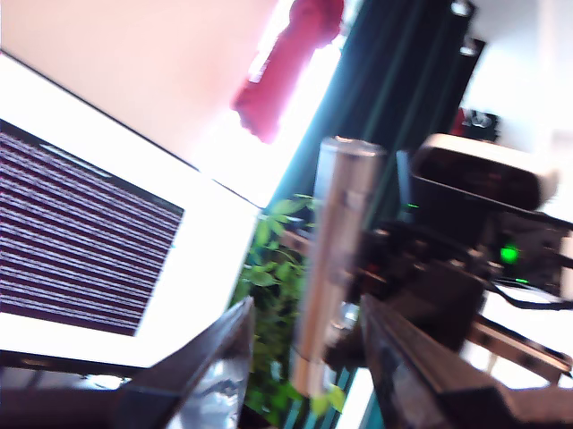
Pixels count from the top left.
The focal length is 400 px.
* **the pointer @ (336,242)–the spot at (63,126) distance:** 486 millimeters
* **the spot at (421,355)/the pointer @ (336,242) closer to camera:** the spot at (421,355)
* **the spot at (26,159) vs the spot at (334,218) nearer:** the spot at (334,218)
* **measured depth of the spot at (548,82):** 1607 millimeters
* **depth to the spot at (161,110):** 616 millimeters
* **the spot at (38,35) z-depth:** 476 millimeters
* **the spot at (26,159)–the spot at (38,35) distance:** 149 millimeters
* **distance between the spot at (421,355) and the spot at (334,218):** 48 millimeters
